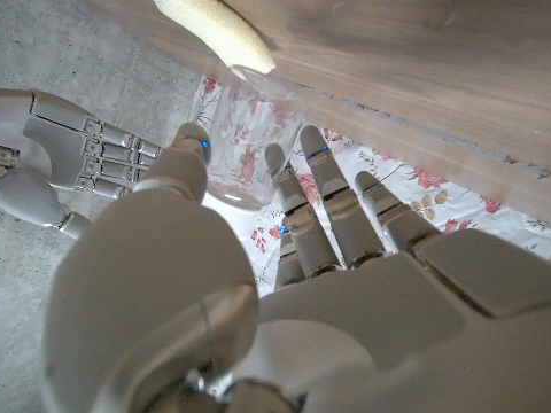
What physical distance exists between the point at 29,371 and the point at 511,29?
57.45 inches

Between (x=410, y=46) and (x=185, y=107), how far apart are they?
3.021 feet

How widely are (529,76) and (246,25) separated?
190 mm

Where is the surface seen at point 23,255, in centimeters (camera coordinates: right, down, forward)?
(-75.7, 13.5, 76.3)

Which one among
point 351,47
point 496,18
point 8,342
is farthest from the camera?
point 8,342

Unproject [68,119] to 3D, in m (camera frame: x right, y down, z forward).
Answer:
(-0.221, -0.085, 0.274)

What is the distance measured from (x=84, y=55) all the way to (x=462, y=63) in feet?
2.783

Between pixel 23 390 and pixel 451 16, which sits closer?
pixel 451 16

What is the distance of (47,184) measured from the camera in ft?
0.850

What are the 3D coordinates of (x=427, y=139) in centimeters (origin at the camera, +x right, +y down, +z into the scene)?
(16.7, -6.8, 28.3)

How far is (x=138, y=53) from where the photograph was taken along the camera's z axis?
0.754m

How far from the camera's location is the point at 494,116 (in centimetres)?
16.5

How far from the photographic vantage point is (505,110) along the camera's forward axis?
15.2cm

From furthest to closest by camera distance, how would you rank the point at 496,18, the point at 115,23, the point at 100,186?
the point at 115,23 > the point at 100,186 > the point at 496,18

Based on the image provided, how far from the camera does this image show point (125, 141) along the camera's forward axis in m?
0.316

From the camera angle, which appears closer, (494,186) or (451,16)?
(451,16)

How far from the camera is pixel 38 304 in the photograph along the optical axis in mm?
859

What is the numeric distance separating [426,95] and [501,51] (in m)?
0.076

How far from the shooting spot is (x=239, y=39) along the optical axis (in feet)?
0.727

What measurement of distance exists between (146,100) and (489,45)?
909 mm

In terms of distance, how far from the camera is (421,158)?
398 millimetres

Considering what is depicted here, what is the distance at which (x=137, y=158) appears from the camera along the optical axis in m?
0.331

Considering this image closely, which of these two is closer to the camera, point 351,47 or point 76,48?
point 351,47
